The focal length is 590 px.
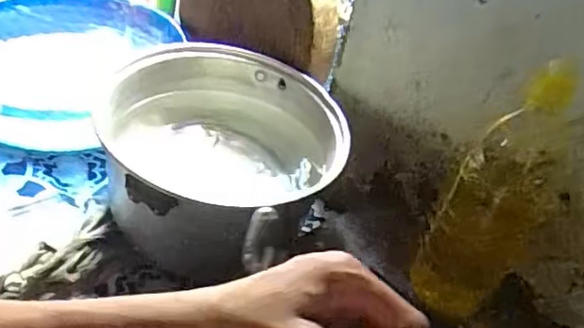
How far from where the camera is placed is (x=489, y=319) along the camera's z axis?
64.4 centimetres

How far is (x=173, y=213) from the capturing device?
0.623 metres

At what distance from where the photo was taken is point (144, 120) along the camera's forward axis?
2.444 feet

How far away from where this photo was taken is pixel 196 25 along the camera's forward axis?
91.3cm

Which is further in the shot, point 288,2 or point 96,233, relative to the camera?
point 288,2

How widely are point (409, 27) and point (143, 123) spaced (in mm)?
337

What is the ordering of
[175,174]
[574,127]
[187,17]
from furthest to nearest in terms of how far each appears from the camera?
[187,17]
[175,174]
[574,127]

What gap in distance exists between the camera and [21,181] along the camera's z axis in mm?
697

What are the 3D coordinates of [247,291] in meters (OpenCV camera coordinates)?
(-0.023, 0.063, 0.291)

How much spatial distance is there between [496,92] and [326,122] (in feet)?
0.665

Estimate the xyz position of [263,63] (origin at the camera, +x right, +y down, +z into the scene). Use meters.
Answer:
(-0.038, -0.125, 0.739)

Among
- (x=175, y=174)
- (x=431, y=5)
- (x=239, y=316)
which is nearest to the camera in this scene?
(x=239, y=316)

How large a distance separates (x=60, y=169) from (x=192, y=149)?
0.634 ft

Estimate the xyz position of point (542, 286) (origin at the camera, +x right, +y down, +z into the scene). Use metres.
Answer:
(0.240, 0.119, 0.616)

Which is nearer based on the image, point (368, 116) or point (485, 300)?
point (485, 300)

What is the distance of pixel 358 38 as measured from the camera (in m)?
0.694

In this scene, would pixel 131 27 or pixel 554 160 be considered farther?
pixel 131 27

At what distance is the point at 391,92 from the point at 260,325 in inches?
17.90

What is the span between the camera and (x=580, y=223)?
0.574 meters

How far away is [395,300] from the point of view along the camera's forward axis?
283 millimetres

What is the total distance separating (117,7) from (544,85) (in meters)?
0.711

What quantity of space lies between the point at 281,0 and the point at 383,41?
164 millimetres

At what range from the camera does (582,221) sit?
0.573 meters
